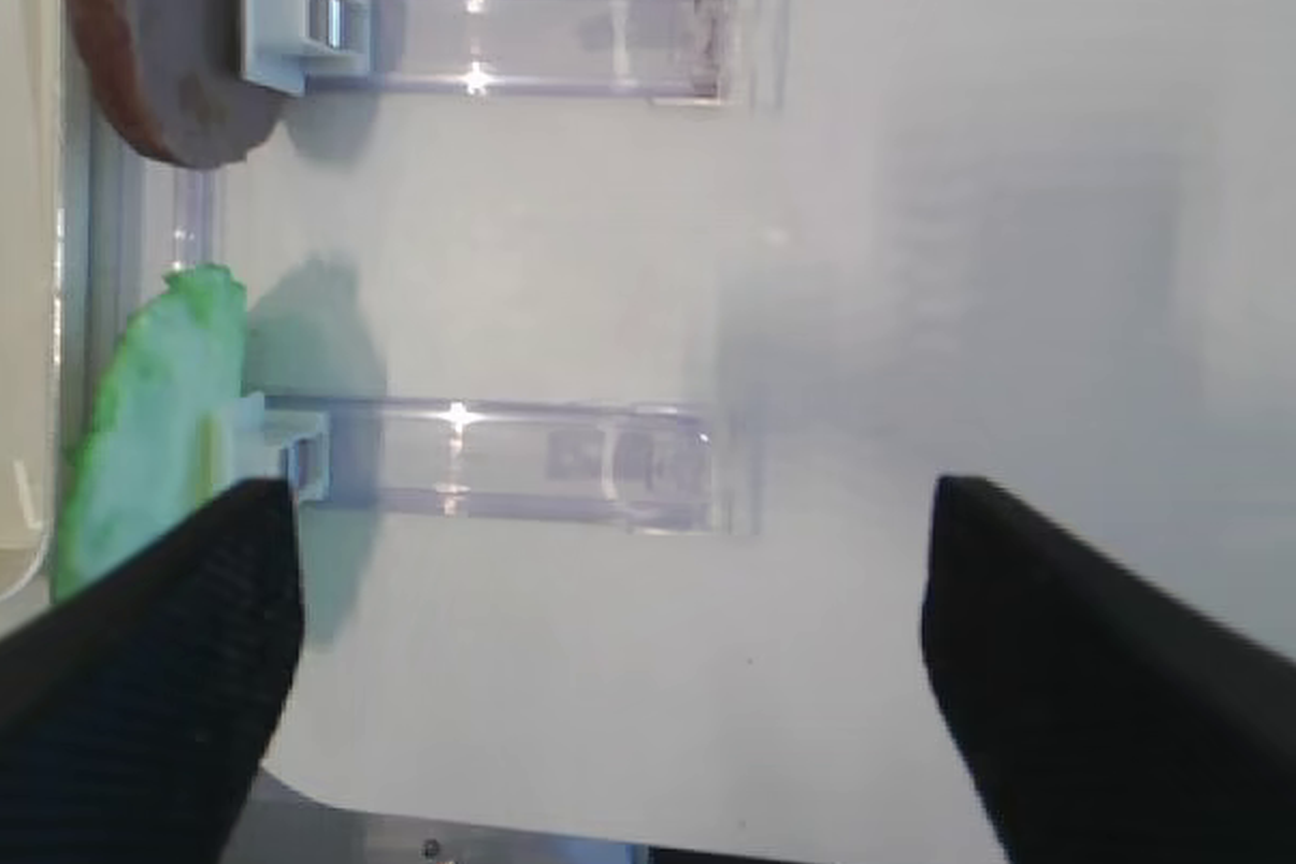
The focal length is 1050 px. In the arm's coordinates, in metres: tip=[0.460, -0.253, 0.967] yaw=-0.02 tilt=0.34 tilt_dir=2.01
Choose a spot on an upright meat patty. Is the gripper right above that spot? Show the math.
Upright meat patty: at (153, 11)
Spot straight below the gripper: (704, 367)
Offset right in the picture ~ -0.117 m
Offset up in the picture ~ 0.086 m
Picture right, in the arm's axes = (cos(yaw), sin(yaw)) = (cos(-0.02), sin(-0.02)) = (1.000, -0.020)
Picture up, in the arm's axes = (-sin(yaw), cos(yaw)) = (0.020, 1.000)
Move = offset right * picture right + offset up * picture up = -0.117 * (1.000, -0.020) + 0.086 * (0.020, 1.000) = (-0.115, 0.088) m
New position = tip + move = (0.460, -0.253) + (-0.115, 0.088) = (0.345, -0.165) m
Length of the move = sqrt((-0.115)**2 + 0.088**2) = 0.145 m
Lined up (within 0.02 m)? 0.145 >= 0.02, so no
